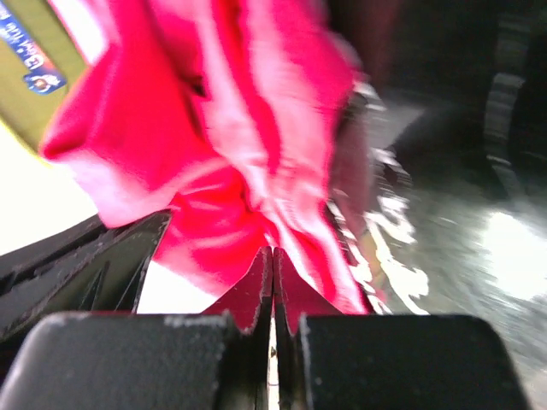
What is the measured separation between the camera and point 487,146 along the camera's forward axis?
6.5cm

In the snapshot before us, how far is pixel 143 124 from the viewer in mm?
124

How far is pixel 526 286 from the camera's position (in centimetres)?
8.1

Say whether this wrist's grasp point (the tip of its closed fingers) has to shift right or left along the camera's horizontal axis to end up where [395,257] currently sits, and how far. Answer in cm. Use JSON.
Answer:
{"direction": "right", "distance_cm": 4.8}

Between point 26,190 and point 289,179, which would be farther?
point 26,190

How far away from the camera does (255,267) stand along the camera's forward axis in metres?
0.115

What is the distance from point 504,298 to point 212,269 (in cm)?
14.1

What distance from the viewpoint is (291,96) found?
0.103 m

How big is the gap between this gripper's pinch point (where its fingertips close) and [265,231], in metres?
0.039

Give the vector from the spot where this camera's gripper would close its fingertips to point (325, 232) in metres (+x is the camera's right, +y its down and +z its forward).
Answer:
(0.026, -0.007, 0.017)

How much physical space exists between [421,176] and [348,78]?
0.032 meters

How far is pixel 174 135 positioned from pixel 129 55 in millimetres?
32

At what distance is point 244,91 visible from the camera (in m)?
0.111

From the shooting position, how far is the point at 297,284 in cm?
9.8

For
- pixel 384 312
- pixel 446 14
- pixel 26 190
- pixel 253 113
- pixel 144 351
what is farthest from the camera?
pixel 26 190

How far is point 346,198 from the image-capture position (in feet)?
0.433

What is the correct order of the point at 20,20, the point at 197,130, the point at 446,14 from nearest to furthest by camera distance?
1. the point at 446,14
2. the point at 197,130
3. the point at 20,20

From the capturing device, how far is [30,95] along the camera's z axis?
459 millimetres

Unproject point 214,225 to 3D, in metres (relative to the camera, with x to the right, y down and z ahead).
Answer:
(-0.033, 0.009, 0.181)

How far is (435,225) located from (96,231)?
14.1cm

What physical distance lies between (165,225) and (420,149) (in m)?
0.130

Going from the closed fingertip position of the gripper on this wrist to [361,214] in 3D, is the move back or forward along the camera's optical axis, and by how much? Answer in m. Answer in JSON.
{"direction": "back", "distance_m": 0.018}

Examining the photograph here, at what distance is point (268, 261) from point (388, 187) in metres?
0.051

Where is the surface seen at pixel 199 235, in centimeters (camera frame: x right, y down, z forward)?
(-4.2, 1.5, 18.2)

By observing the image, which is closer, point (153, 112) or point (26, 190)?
point (153, 112)

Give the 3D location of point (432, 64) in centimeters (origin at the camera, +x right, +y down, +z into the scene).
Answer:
(3.0, -2.8, 6.4)

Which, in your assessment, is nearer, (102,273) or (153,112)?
(153,112)
